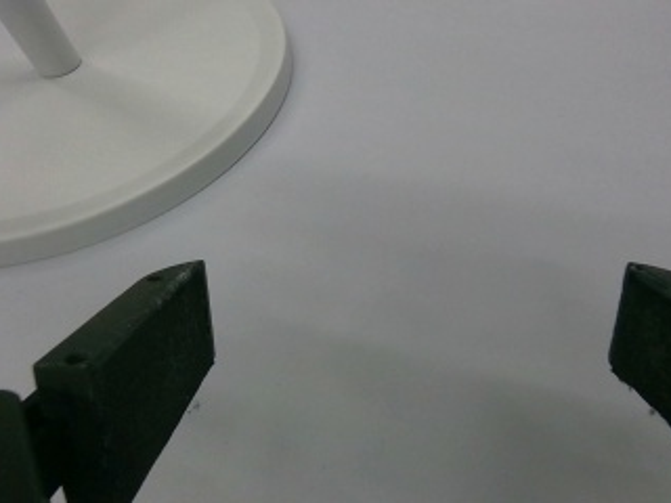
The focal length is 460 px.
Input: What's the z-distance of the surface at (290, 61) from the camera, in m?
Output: 0.206 meters
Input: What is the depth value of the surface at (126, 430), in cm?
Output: 6.6 centimeters
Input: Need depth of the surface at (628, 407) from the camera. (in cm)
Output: 11.2 centimeters
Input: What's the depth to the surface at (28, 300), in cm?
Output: 14.8 centimeters
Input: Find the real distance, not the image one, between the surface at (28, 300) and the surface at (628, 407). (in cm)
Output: 17.6 centimeters
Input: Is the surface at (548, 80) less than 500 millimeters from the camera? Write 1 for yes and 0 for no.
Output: 1
